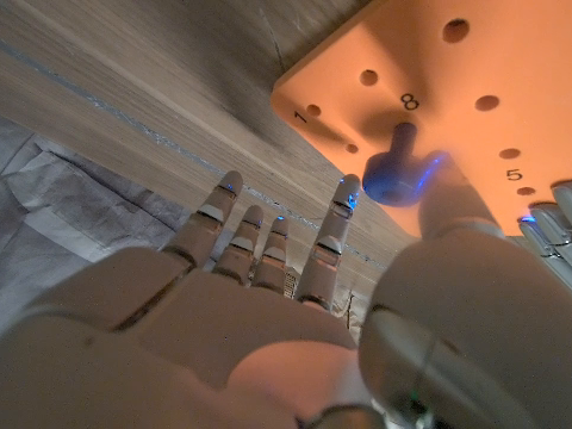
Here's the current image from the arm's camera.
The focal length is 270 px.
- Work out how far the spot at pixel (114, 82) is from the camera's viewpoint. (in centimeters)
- ~23.1 cm
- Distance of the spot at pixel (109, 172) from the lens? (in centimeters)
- ~48.8 cm
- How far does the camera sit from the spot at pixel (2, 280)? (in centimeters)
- ~40.0 cm
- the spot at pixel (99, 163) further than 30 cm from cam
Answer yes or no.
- yes
